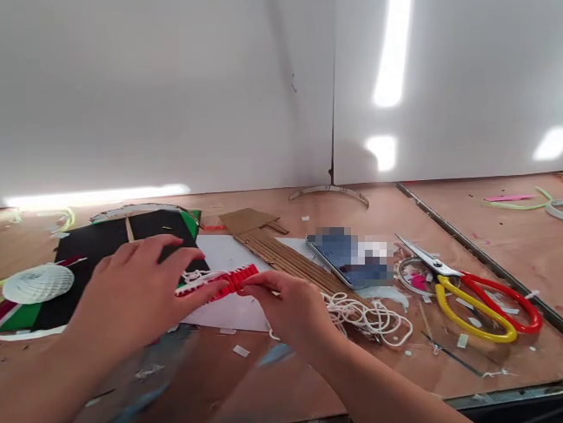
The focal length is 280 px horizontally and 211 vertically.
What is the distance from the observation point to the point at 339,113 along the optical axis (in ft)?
1.92

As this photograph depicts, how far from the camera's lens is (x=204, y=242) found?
0.52 metres

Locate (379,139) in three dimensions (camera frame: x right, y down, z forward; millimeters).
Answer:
(228, -217, 618)

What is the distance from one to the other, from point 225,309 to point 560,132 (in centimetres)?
92.8

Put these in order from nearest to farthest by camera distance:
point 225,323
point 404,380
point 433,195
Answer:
point 404,380 < point 225,323 < point 433,195

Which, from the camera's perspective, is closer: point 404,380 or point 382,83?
point 404,380

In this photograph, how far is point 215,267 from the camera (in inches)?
17.48

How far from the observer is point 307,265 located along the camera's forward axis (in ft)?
1.40

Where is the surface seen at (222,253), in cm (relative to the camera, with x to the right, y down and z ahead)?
(-9.8, 9.4, 48.0)

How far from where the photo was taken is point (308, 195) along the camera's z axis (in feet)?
2.18

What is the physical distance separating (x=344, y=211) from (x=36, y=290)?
0.52m

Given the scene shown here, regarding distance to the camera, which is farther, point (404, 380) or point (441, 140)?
point (441, 140)

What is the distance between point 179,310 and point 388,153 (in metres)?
0.60

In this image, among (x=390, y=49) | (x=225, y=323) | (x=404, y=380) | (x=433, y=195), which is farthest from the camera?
(x=433, y=195)

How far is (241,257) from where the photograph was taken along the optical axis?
1.516 feet

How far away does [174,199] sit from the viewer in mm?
702

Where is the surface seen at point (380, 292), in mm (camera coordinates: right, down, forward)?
(137, 148, 364)

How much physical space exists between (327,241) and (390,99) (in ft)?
1.36

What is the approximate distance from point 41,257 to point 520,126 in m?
1.08

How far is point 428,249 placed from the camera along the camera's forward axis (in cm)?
44.4

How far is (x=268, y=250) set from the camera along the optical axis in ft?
1.55

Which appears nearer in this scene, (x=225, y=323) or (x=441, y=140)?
(x=225, y=323)

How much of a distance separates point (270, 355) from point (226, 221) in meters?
0.35
